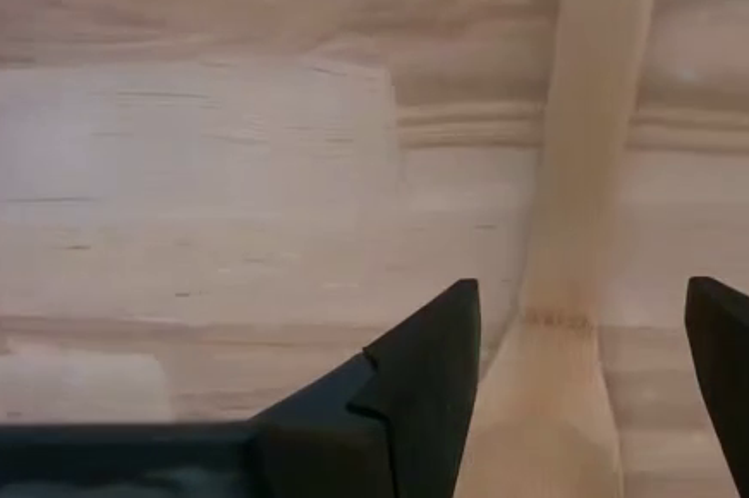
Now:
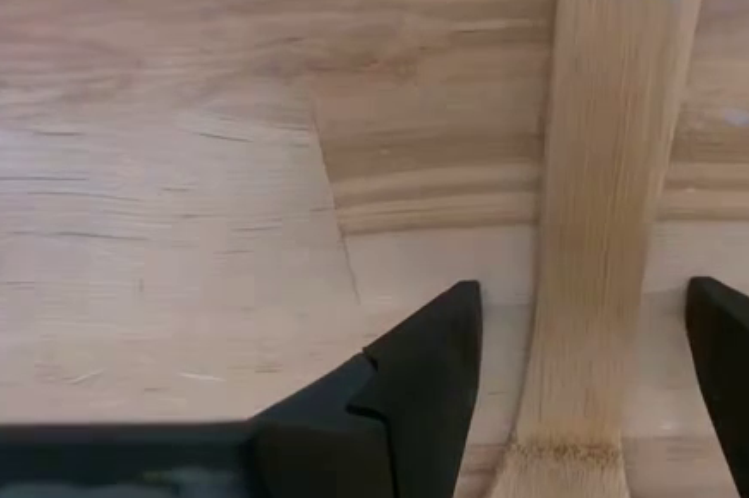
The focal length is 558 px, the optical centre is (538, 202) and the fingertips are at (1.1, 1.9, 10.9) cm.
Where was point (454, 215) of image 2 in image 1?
[483, 137]
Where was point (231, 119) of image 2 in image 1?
[335, 59]
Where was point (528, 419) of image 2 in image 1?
[526, 294]
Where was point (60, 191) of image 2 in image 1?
[217, 102]
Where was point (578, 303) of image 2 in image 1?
[566, 213]
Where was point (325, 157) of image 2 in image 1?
[395, 90]
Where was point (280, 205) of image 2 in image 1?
[360, 123]
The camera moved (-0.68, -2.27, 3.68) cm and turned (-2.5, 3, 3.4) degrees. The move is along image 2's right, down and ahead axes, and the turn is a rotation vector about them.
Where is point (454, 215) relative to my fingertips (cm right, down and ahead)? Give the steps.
Match in image 1: (483, 137)
Lens distortion: small
With the camera's turn undone = (483, 137) rotated by (2.5, -3, -3.4) degrees = (448, 116)
Parallax in y = 116 - 215 = -99 px
Pixels from centre = 116 - 202 = -86 px
Depth = (focal length * move down - pixels from centre * move ahead) / parallax = (558 * (-2.27) - (-86) * 3.68) / (-99) = (-1266.66 - (-316.48)) / (-99) = -950.18 / (-99) = 9.6 cm
Right of the camera = (x - centre x) * depth / focal length = (454 - 538) * 9.6 / 558 = -1.4 cm
Down from the camera = (y - centre y) * depth / focal length = (215 - 202) * 9.6 / 558 = 0.2 cm
From the fingertips = (right, down, depth) - fingertips = (-1.4, 0.2, 9.6) - (1.1, 1.9, 10.9) = (-2.5, -1.7, -1.3) cm
Would the fingertips close on that exact spot? no
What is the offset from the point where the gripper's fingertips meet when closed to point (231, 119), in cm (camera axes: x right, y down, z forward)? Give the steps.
Match in image 1: (335, 59)
Lens distortion: small
With the camera's turn undone = (335, 59) rotated by (2.5, -3, -3.4) degrees = (289, 43)
Parallax in y = 43 - 119 = -76 px
Pixels from centre = 43 - 202 = -159 px
Depth = (focal length * move down - pixels from centre * move ahead) / parallax = (558 * (-2.27) - (-159) * 3.68) / (-76) = (-1266.66 - (-585.12)) / (-76) = -681.54 / (-76) = 9.0 cm
Right of the camera = (x - centre x) * depth / focal length = (231 - 538) * 9.0 / 558 = -5.0 cm
Down from the camera = (y - centre y) * depth / focal length = (119 - 202) * 9.0 / 558 = -1.3 cm
From the fingertips = (right, down, depth) - fingertips = (-5.0, -1.3, 9.0) - (1.1, 1.9, 10.9) = (-6.1, -3.2, -1.9) cm
Would the fingertips close on that exact spot? no
